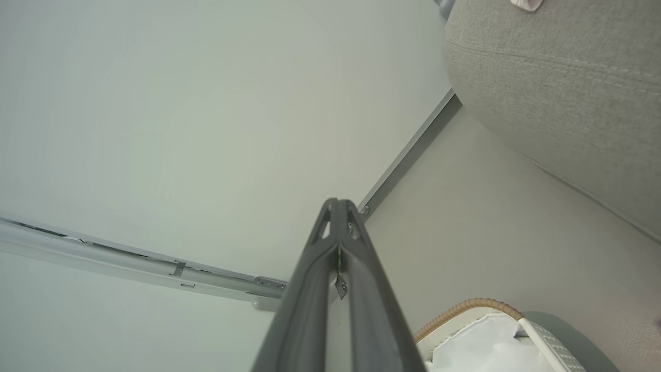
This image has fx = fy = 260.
the surface at x=223, y=137 depth value ... 24.4 inches.
farther from lens, the surface at x=543, y=191 or the surface at x=347, y=169 ... The surface at x=347, y=169.
viewer distance to the surface at x=74, y=245 ... 24.8 inches.
proximity winner the surface at x=429, y=307 vs the surface at x=155, y=300 ... The surface at x=429, y=307.
distance camera to the surface at x=472, y=269 ... 19.9 inches.
3D dist the surface at x=543, y=191 to the surface at x=155, y=300 ... 35.5 inches.
measured distance the surface at x=74, y=245 to the surface at x=223, y=137 ... 19.2 inches.
